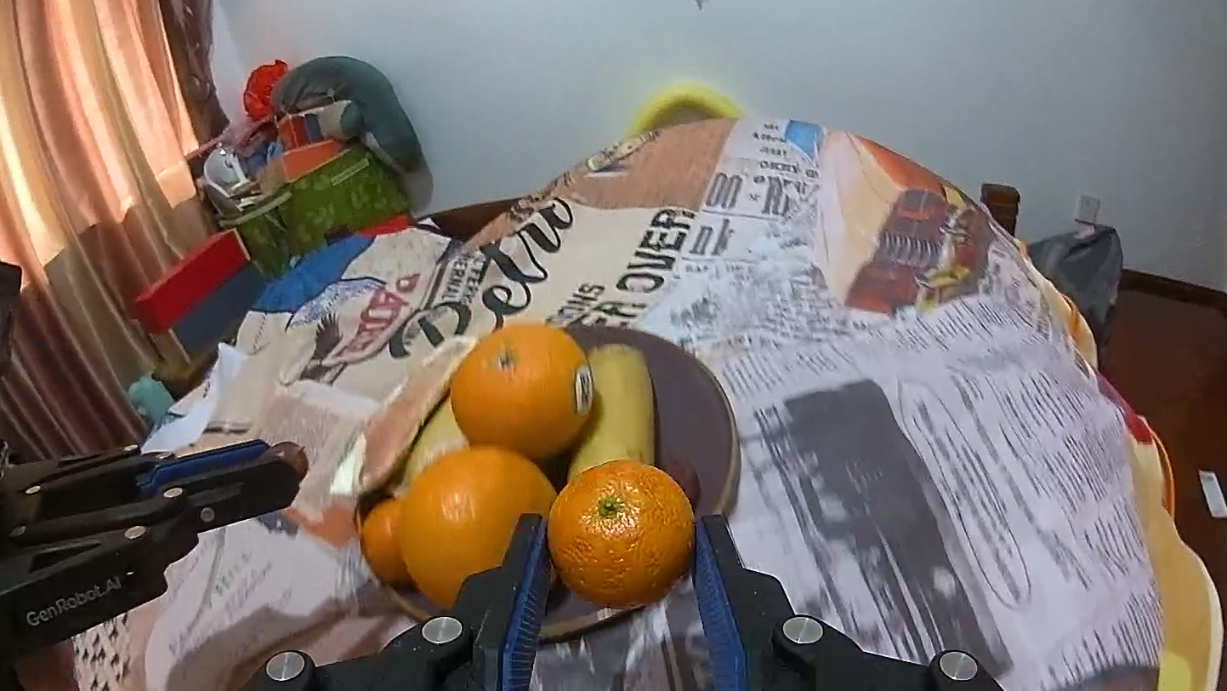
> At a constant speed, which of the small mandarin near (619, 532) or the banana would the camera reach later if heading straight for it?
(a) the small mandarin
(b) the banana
b
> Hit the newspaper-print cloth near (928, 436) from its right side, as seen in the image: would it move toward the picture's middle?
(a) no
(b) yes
b
